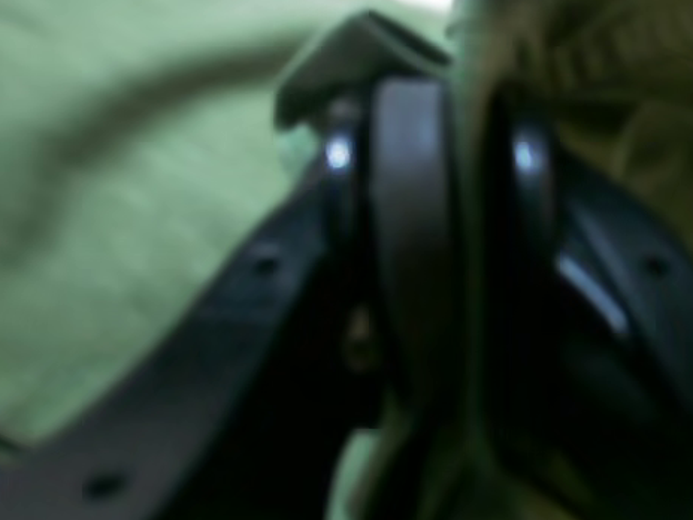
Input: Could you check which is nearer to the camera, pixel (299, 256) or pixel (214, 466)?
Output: pixel (214, 466)
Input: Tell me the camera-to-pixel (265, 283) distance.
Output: 8.2 cm
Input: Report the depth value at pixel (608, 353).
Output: 7.6 cm
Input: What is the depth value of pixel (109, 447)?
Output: 6.5 cm
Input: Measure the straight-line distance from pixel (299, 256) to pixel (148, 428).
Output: 2.5 cm
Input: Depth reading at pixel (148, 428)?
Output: 6.6 cm
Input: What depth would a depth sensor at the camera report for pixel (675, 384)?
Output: 6.3 cm
